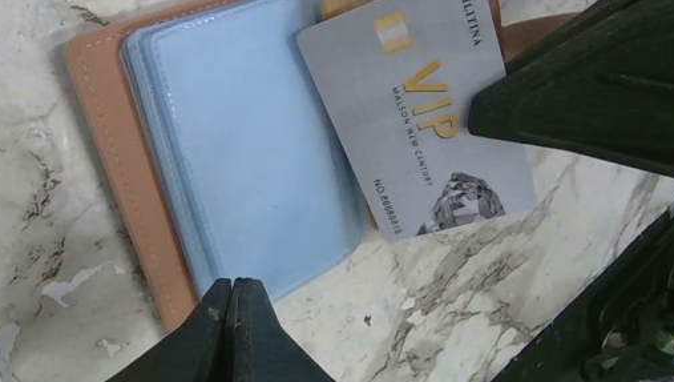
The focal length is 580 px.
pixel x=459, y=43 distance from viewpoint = 177 mm
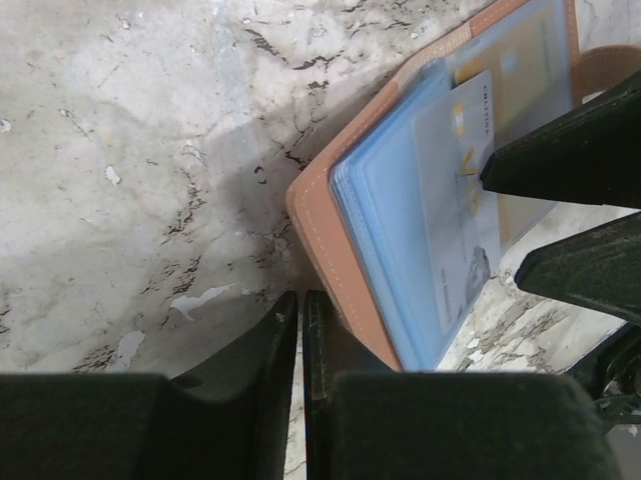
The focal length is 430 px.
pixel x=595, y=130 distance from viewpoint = 146 mm
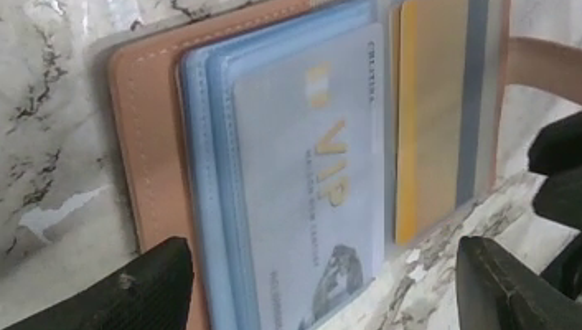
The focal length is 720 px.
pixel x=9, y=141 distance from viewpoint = 146 mm
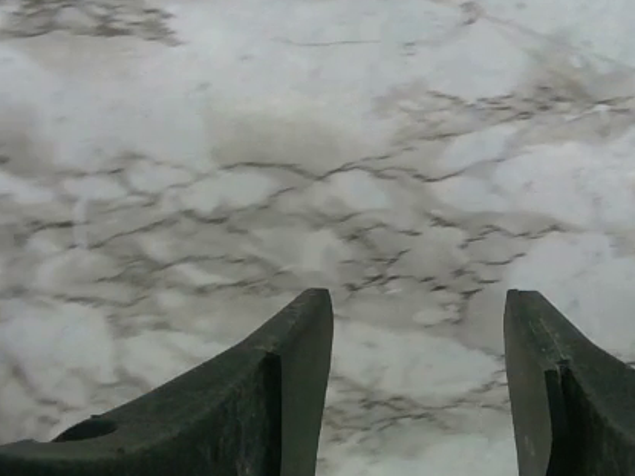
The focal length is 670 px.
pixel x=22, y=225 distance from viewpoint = 265 mm
